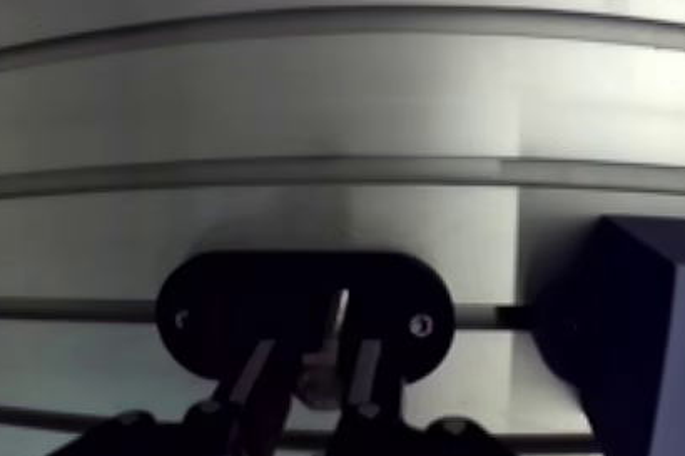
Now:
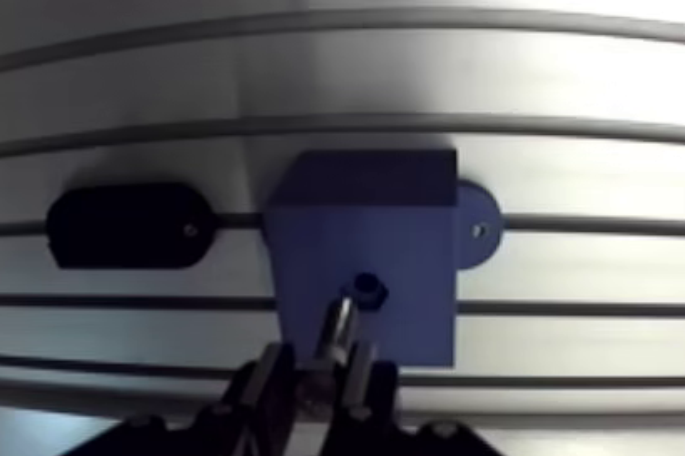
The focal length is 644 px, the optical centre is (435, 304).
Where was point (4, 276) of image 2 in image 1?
[71, 381]
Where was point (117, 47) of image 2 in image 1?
[323, 37]
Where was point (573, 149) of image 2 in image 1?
out of view
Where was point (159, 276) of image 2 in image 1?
hidden
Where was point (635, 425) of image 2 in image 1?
out of view
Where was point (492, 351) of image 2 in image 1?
out of view
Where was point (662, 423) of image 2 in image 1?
out of view
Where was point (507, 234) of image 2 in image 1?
out of view
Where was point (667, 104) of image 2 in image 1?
out of view
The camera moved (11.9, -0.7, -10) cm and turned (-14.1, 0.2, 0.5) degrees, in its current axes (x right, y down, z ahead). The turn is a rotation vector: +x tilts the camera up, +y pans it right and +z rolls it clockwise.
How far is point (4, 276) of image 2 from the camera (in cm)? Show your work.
In image 1: (71, 381)
Lens distortion: too large to triangulate
Depth ~ 33.8 cm
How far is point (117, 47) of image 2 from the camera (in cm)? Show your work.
In image 1: (323, 37)
Lens distortion: too large to triangulate
Depth ~ 27.1 cm
